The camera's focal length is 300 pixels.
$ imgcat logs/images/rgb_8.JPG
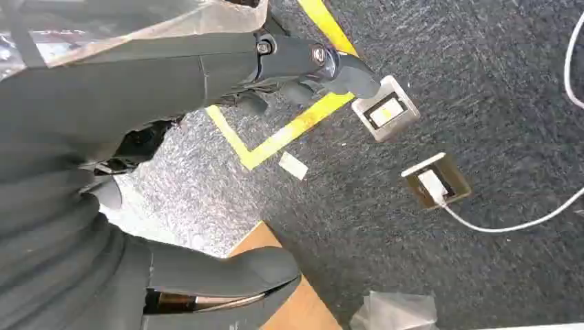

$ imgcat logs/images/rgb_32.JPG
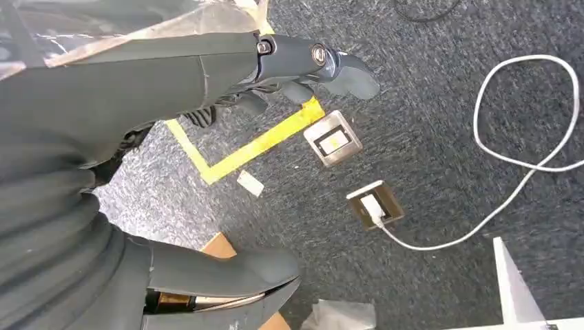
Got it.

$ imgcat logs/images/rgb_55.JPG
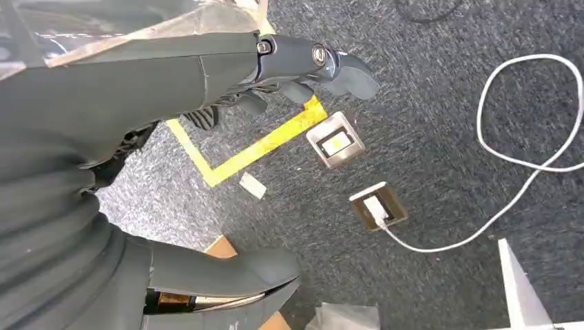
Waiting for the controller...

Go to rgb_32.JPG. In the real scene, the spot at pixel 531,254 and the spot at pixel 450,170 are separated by 27.4 cm, point to point.
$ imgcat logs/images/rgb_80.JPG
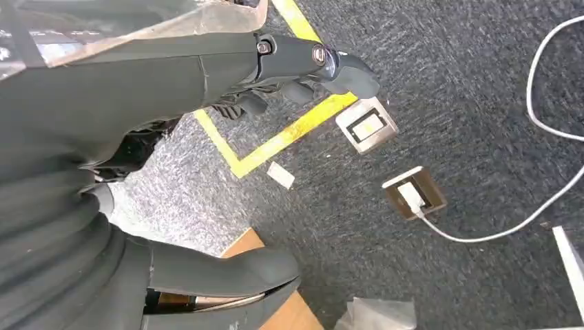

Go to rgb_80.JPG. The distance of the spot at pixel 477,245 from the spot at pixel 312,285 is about 54.0 cm.
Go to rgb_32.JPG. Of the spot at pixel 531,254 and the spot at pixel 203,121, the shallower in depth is the spot at pixel 531,254.
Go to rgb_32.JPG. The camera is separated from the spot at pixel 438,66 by 59.5 cm.
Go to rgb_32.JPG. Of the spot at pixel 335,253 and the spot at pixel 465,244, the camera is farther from the spot at pixel 335,253.
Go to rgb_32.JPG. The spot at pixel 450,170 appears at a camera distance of 66.5 cm.
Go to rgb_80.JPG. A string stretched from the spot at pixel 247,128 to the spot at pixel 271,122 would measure 9.3 cm.
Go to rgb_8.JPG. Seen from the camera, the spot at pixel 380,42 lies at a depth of 61.5 cm.
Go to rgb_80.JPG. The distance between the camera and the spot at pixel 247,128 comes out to 88.1 cm.
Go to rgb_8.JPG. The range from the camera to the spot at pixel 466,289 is 76.0 cm.
